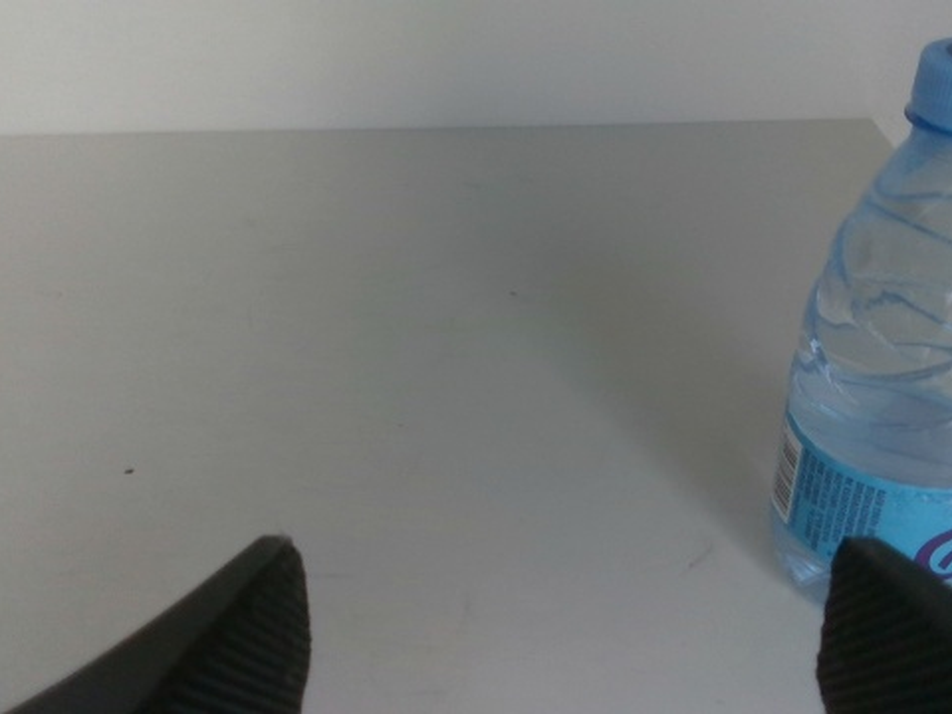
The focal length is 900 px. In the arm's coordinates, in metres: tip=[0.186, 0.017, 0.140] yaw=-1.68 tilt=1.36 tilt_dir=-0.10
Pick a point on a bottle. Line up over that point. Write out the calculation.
Bottle: at (923, 359)
Spot straight below the gripper: below the picture
Offset right in the picture: about 0.089 m
Offset up in the picture: about 0.102 m
Picture right, in the arm's axes = (cos(yaw), sin(yaw)) = (cos(-1.68), sin(-1.68)) = (-0.109, -0.994)
Picture up, in the arm's axes = (-sin(yaw), cos(yaw)) = (0.994, -0.109)
Move = offset right * picture right + offset up * picture up = 0.089 * (-0.109, -0.994) + 0.102 * (0.994, -0.109) = (0.092, -0.100) m
Target = tip + move = (0.186, 0.017) + (0.092, -0.100) = (0.278, -0.083) m
Distance to move = sqrt(0.092^2 + (-0.100)^2) = 0.136 m
Already lined up (within 0.02 m)? 0.136 >= 0.02, so no
